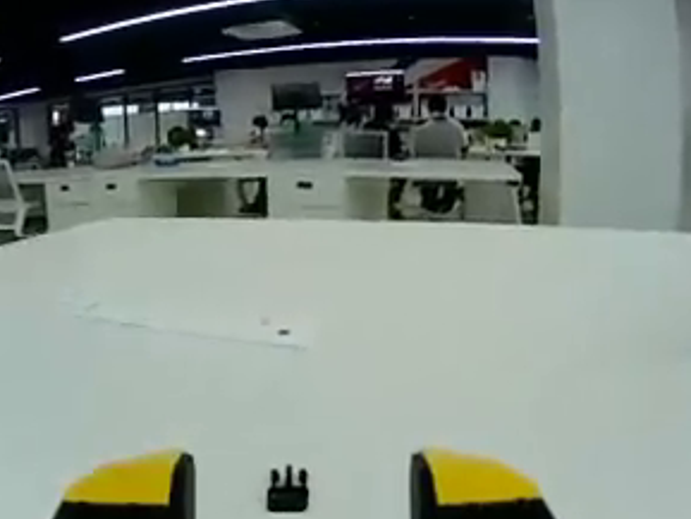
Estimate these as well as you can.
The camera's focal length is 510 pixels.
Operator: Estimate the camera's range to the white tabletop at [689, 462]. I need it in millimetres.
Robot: The depth is 231 millimetres.
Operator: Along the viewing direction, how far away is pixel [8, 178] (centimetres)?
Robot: Somewhere near 294.0 centimetres.
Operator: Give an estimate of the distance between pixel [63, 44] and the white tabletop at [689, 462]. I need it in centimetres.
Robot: Approximately 556.1 centimetres.
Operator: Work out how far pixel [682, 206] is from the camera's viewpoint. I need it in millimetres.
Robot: I'd say 2525 millimetres.
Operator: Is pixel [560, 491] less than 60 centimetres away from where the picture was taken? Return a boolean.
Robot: True
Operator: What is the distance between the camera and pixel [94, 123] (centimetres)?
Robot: The depth is 420.4 centimetres.
